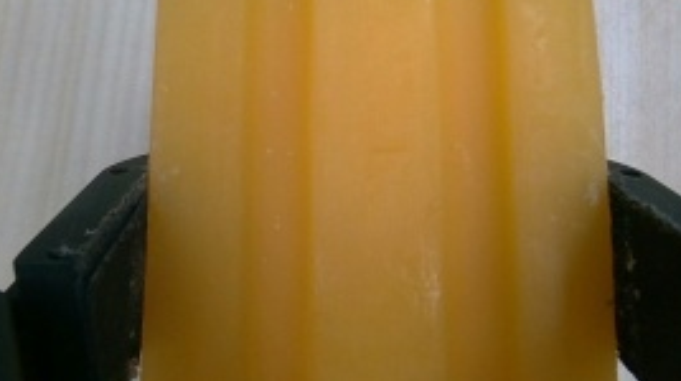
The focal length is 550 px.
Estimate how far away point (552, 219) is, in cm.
7.9
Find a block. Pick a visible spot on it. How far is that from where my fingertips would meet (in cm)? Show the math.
Where the fingertips would meet: at (367, 184), depth ≈ 11.2 cm
Block: at (377, 163), depth ≈ 7.9 cm
Forward = object depth - fingertip depth = 7.9 - 11.2 = -3.3 cm
Right of the fingertips ≈ -0.2 cm
Down from the fingertips ≈ -0.5 cm
Total distance = √(forward² + right² + down²) = √((-3.3)² + (-0.2)² + (-0.5)²) = 3.3 cm
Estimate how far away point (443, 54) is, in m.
0.082
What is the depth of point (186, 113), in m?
0.082
